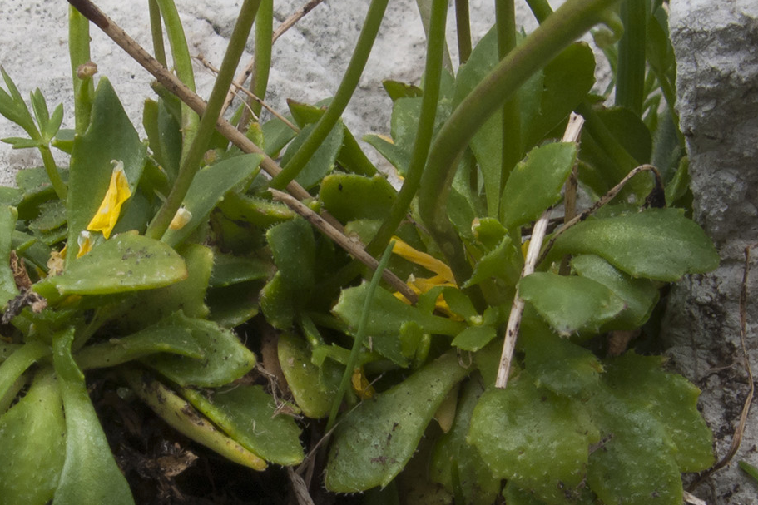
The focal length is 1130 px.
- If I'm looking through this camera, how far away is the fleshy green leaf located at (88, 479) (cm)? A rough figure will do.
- Somewhere near 9cm.
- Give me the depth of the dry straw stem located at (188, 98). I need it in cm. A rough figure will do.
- The dry straw stem located at (188, 98) sits about 10cm away.
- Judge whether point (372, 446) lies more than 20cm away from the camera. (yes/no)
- No.
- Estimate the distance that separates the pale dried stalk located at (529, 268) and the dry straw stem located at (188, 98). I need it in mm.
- ~32mm
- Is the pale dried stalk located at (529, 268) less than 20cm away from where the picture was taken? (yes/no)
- Yes.
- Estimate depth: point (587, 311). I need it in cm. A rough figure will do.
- The depth is 8cm.
